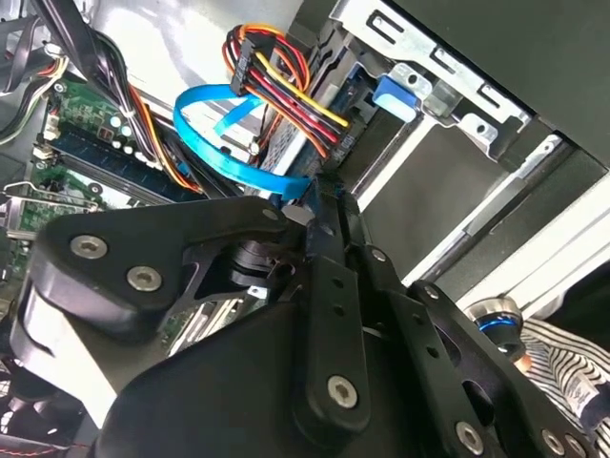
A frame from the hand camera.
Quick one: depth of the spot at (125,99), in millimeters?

~220 mm.

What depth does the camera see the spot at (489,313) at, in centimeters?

~42.4 cm.

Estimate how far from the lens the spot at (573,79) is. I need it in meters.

~0.124 m.

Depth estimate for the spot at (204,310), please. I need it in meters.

~0.313 m.

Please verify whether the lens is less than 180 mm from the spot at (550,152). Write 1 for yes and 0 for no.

1

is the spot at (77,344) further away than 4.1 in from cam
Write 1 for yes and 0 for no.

0

